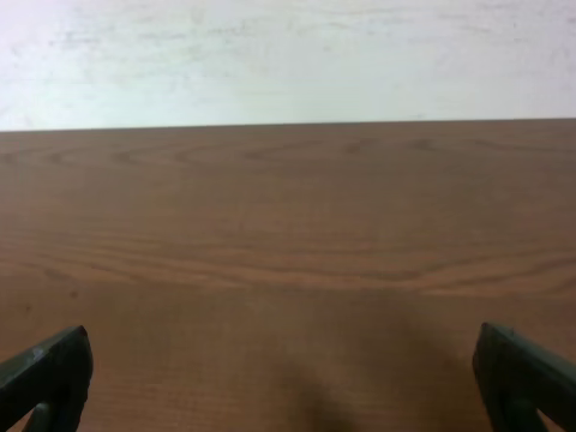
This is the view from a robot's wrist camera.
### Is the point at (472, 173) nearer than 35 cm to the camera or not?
No

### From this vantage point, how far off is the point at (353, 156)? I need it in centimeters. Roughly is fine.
51 cm

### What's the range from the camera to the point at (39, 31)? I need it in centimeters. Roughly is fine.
58 cm

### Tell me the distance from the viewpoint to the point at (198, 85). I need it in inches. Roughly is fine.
24 in

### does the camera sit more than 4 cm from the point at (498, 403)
Yes

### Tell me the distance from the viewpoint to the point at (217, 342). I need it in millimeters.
290 mm

